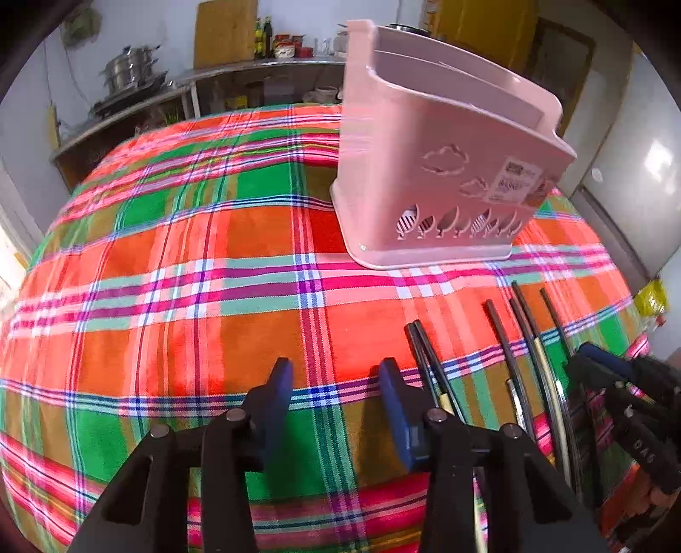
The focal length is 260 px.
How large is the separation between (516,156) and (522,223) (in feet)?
0.245

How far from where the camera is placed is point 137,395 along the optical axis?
0.103 meters

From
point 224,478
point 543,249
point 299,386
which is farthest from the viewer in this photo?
point 543,249

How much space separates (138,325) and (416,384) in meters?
0.162

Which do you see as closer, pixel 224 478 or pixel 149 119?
pixel 224 478

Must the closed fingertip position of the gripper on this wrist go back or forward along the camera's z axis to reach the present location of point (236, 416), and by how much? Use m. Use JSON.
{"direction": "back", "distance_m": 0.056}

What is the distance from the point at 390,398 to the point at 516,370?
3.76 inches

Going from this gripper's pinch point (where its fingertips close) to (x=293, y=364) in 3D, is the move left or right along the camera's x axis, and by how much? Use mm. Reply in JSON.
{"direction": "left", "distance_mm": 21}

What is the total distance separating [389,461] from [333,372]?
2.06 inches

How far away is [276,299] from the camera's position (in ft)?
0.467

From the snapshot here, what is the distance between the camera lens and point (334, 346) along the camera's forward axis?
0.434 ft

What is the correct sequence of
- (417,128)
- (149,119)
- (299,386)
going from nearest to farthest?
(417,128) → (299,386) → (149,119)

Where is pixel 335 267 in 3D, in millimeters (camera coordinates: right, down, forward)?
(-1, -18, 159)

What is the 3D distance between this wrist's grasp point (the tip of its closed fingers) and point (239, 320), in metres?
0.057

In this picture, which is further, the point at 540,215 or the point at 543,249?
the point at 540,215

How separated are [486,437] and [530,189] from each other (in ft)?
0.492

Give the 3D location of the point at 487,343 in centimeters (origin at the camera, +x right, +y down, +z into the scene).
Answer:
(9.2, 2.8, 14.0)

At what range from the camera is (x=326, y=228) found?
178 mm

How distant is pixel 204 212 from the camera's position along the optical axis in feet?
0.563

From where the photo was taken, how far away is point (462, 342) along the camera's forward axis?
0.139 m

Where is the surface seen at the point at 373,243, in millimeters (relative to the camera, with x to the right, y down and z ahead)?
(22, -32, 154)

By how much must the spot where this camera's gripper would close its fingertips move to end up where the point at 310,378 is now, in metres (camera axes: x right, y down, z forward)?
(-0.013, 0.004, -0.008)

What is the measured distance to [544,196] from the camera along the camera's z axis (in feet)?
0.427

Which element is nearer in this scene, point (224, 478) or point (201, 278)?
point (224, 478)

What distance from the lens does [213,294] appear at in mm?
139

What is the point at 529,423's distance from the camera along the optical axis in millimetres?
111

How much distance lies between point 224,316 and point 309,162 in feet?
0.501
